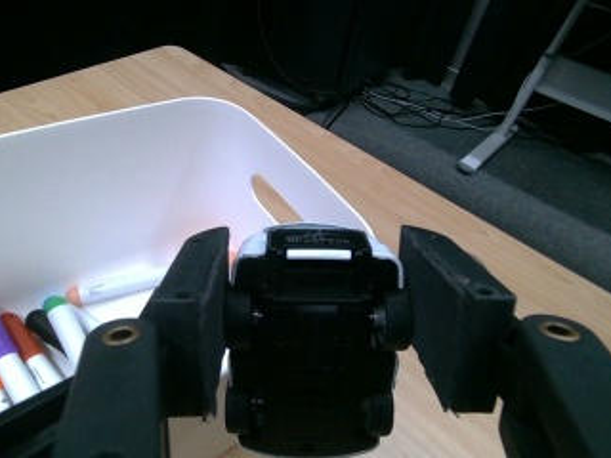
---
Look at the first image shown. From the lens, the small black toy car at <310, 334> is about 3.5 inches away.
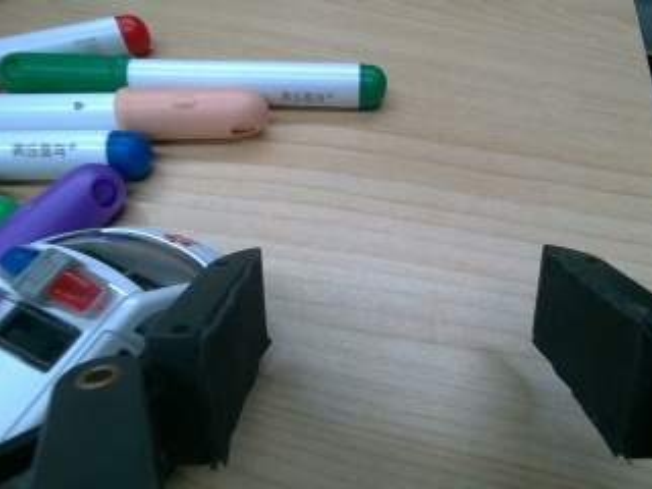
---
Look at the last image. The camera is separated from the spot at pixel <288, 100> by 6.4 inches.
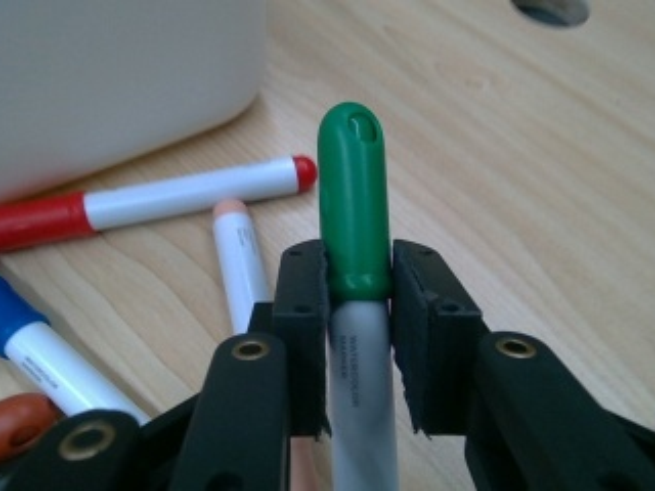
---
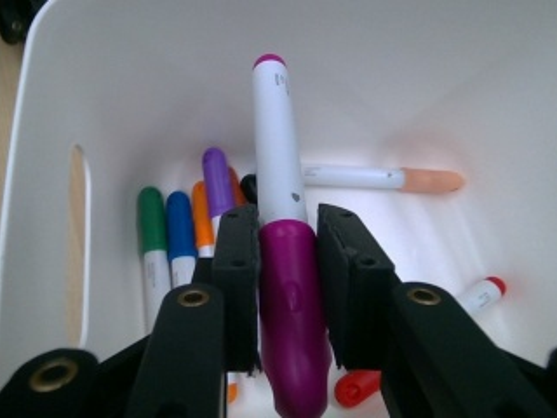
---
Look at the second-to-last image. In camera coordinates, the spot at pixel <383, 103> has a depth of 8.7 inches.
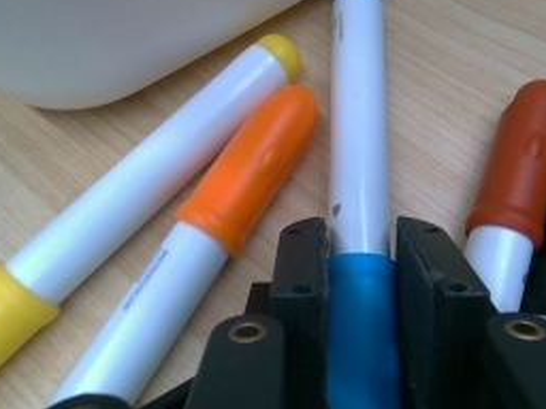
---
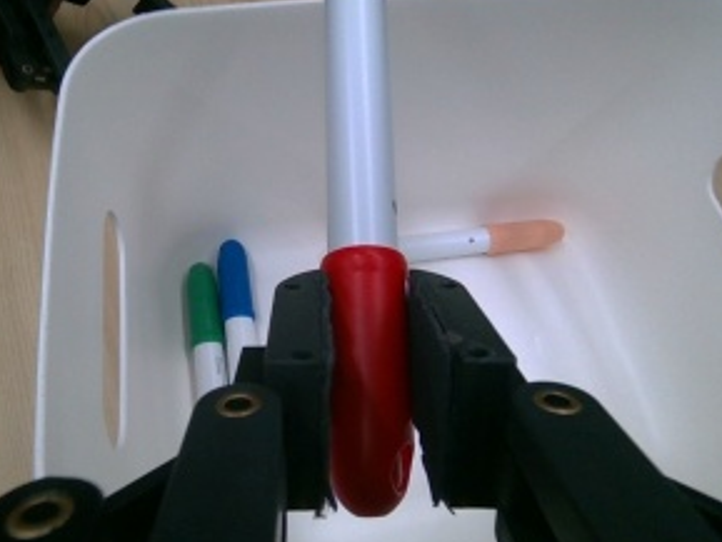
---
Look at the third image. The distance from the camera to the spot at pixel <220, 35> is 6.2 inches.
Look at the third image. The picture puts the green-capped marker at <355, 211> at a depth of 4.0 inches.
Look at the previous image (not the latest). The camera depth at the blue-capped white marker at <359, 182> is 3.6 inches.
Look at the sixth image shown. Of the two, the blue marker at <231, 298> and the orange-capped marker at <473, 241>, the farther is the orange-capped marker.
